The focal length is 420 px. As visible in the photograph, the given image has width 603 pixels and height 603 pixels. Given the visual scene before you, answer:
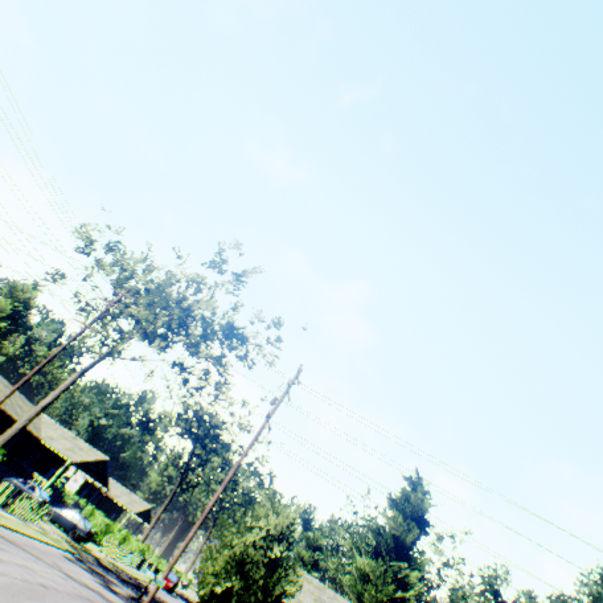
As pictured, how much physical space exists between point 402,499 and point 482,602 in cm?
5182

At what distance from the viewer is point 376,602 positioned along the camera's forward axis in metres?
38.0

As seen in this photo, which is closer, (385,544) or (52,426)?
(385,544)

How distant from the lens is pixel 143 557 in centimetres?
5650

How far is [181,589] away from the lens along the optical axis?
7796 centimetres

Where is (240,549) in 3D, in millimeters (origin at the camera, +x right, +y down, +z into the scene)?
(-2166, 9580, 18119)

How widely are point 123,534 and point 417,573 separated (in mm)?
36648

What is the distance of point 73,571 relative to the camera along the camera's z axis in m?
26.5

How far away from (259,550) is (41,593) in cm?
794

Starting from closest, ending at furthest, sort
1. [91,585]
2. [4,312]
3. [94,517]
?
[91,585] → [94,517] → [4,312]

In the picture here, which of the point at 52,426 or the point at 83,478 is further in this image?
the point at 83,478

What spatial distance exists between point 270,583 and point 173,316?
69.2 feet

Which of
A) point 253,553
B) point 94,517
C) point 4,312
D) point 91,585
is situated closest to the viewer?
point 253,553

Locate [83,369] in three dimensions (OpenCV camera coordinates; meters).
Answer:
(-15.34, 4.62, 33.46)

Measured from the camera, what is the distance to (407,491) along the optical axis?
4411 centimetres

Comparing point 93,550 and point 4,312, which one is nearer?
point 93,550

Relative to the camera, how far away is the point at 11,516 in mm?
29369

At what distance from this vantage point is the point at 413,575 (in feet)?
132

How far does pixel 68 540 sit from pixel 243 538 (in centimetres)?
2714

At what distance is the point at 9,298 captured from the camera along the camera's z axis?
86093mm

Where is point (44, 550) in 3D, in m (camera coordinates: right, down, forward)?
(-13.75, 13.43, 26.68)

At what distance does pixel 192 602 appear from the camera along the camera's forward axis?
219ft

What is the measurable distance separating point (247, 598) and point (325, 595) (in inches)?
665
